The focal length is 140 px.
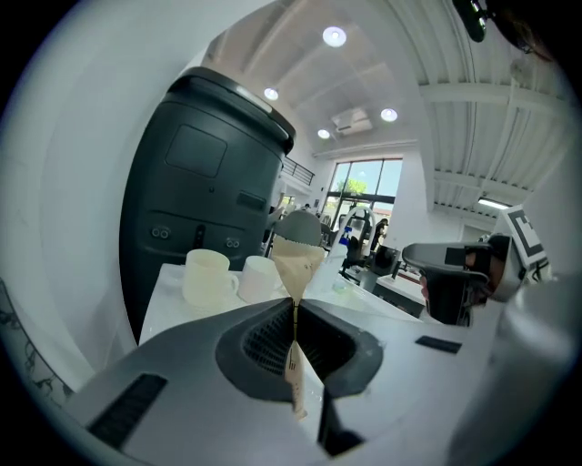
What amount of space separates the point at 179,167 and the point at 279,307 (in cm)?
42.2

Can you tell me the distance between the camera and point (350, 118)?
392.1 cm

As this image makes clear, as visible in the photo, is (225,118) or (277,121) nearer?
(225,118)

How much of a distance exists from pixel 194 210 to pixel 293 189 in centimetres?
642.0

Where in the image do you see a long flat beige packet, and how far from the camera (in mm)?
(297, 255), 112 mm

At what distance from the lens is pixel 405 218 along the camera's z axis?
3.63m

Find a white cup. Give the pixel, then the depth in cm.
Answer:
(258, 278), 28.5 cm

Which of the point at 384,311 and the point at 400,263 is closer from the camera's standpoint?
the point at 384,311

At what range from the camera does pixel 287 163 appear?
5.79m

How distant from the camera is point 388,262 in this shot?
3.39 metres

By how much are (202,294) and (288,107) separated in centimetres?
668.0

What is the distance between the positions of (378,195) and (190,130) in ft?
18.97

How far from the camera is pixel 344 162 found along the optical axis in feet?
19.68

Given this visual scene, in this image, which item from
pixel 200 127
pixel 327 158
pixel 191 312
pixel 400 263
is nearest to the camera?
pixel 191 312

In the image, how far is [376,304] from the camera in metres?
0.46

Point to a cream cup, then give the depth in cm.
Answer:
(208, 277), 21.4 cm

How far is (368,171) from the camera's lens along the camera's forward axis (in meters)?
5.08

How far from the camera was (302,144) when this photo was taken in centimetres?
575.3

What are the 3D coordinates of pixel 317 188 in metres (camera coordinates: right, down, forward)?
(1.256, -2.137, 6.669)

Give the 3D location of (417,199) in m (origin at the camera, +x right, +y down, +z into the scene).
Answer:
(3.915, -0.990, 3.370)
